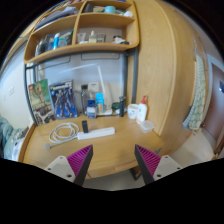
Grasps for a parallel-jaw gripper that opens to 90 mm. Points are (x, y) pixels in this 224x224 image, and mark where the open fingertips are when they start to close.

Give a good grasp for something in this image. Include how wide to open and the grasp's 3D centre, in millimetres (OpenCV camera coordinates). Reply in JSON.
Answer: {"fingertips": [[43, 149], [51, 143]], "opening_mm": 71, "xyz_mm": [-379, 206, 374]}

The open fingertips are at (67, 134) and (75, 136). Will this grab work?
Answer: Yes

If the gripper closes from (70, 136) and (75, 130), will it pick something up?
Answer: No

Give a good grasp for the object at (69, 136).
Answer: [[67, 135], [75, 134]]

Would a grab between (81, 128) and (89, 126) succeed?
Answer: Yes

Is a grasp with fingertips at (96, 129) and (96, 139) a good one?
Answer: Yes

